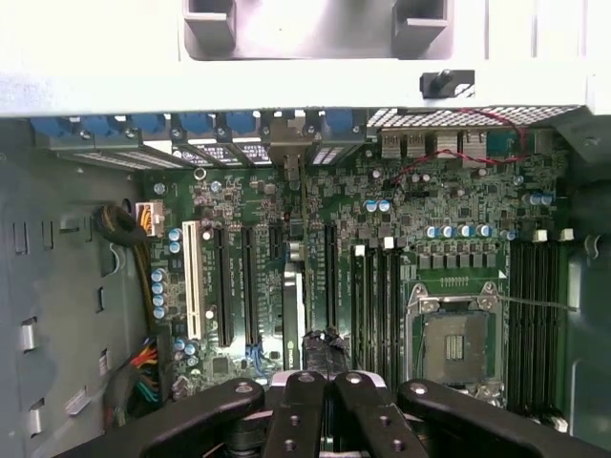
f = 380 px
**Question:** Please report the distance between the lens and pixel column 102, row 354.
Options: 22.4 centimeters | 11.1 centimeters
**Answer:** 22.4 centimeters

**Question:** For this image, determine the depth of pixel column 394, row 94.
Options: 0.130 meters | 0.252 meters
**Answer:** 0.130 meters

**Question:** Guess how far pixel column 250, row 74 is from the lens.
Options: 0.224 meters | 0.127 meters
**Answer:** 0.127 meters

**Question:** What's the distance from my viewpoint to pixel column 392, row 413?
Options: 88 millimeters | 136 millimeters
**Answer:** 88 millimeters

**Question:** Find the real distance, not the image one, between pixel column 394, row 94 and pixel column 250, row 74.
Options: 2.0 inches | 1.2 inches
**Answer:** 2.0 inches

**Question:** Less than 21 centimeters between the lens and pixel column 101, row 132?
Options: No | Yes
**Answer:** Yes

